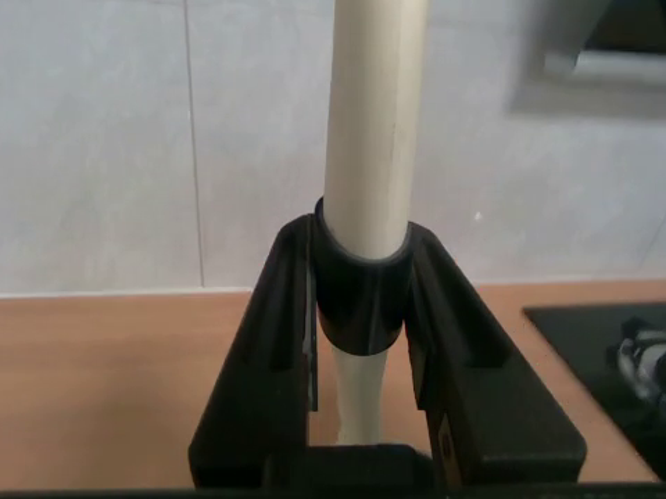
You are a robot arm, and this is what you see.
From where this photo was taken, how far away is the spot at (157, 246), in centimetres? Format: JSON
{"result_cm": 68}
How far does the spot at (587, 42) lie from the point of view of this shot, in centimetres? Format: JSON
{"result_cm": 55}
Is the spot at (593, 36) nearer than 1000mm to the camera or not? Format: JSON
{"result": true}
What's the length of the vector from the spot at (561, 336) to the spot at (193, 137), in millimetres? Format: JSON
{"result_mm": 647}
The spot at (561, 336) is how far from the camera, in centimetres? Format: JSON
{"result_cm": 74}
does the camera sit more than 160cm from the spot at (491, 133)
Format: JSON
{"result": false}
